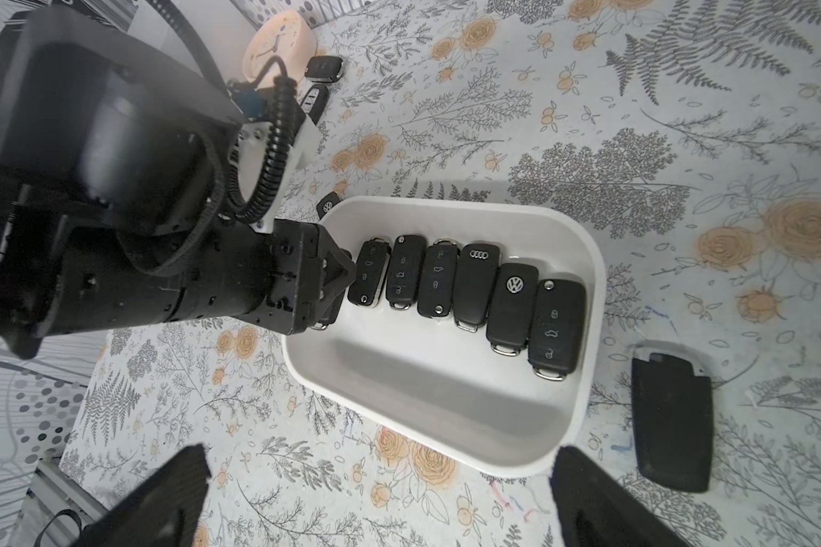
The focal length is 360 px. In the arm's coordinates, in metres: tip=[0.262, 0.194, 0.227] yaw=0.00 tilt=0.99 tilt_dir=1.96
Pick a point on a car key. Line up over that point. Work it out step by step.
Car key: at (481, 256)
Where the gripper would land: (521, 449)
Error right in the image ≈ -0.009 m
Error up in the image ≈ 0.135 m
Image right, in the arm's axes = (cos(yaw), sin(yaw)) = (cos(0.00), sin(0.00)) = (1.000, 0.000)
Image up, in the arm's axes = (-sin(yaw), cos(yaw)) = (0.000, 1.000)
Move = error right × image right + error up × image up = -0.009 × (1.000, 0.000) + 0.135 × (0.000, 1.000) = (-0.009, 0.135) m
Target = tip + move = (0.262, 0.194) + (-0.009, 0.135) = (0.253, 0.329) m
Distance to move = √((-0.009)² + 0.135²) = 0.135 m
Lined up to begin with (within 0.02 m)? 0.135 ≥ 0.02, so no
